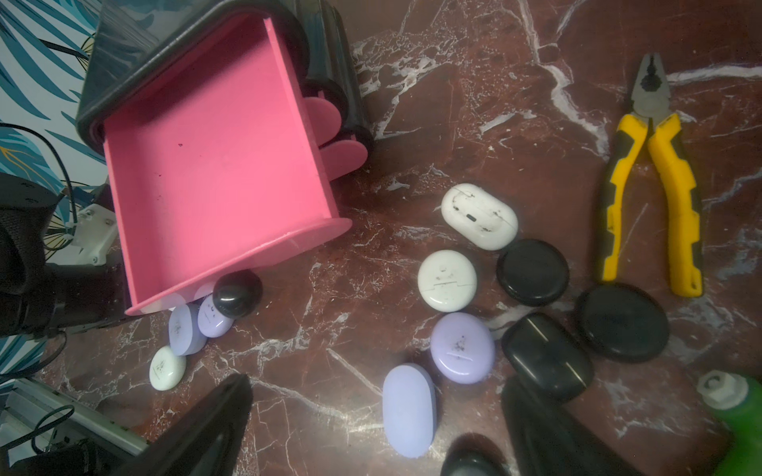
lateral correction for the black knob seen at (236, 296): left
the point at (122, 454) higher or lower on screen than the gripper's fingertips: lower
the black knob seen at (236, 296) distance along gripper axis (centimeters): 7
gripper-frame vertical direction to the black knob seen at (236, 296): down
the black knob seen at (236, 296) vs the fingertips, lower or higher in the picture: higher
